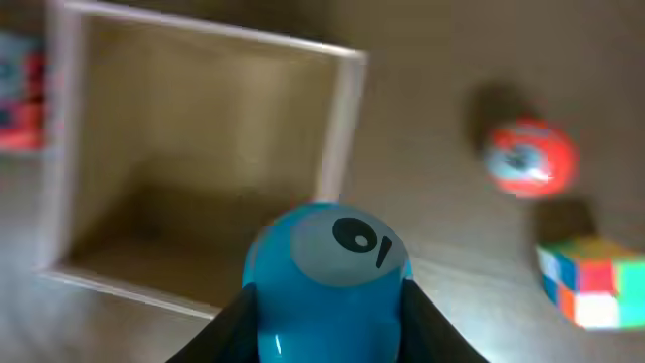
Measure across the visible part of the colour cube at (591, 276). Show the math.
Actual size ≈ 7.6 cm
Endpoints: (591, 237), (591, 328)
Size in the image = 328 - 237 = 91 px
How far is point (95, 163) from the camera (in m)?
0.268
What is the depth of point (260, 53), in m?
0.283
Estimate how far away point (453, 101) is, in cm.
28.1
